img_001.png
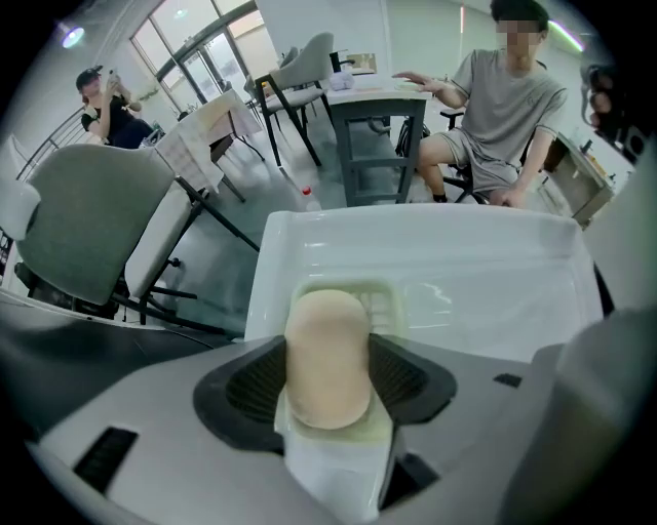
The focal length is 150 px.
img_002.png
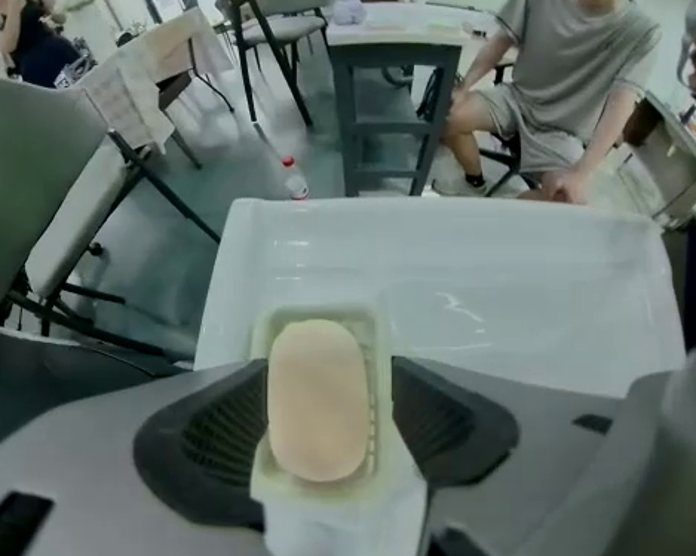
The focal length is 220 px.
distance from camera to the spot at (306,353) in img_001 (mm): 102
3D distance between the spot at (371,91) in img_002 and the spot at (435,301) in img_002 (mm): 1064
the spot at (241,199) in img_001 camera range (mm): 987
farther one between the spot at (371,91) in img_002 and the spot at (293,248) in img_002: spot at (371,91) in img_002
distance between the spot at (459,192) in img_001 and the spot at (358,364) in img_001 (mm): 1478
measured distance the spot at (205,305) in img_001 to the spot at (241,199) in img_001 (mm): 744
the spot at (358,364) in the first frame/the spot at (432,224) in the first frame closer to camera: spot at (358,364) in the first frame
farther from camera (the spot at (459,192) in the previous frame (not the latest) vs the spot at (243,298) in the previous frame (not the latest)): spot at (459,192) in the previous frame (not the latest)
